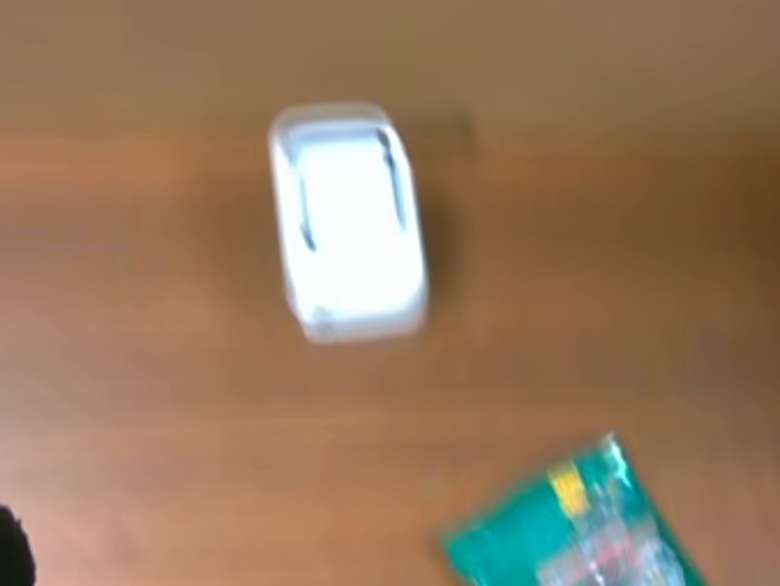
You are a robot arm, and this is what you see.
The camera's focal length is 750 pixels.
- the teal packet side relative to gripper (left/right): right
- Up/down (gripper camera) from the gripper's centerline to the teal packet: down
